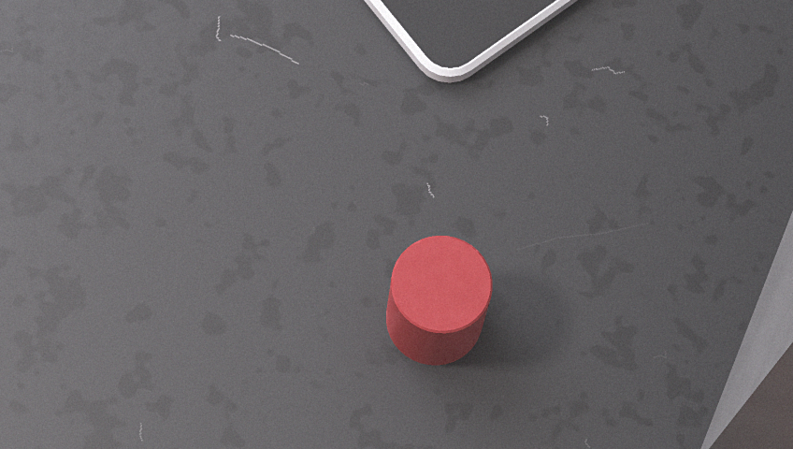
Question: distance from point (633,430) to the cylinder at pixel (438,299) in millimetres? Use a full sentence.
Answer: From point (633,430) to the cylinder at pixel (438,299) it is 73 millimetres.

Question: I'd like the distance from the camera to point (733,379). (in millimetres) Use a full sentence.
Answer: The estimated depth of point (733,379) from the camera is 665 millimetres.

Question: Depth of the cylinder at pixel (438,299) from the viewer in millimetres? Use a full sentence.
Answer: Measured from the camera, the cylinder at pixel (438,299) is 651 millimetres away.

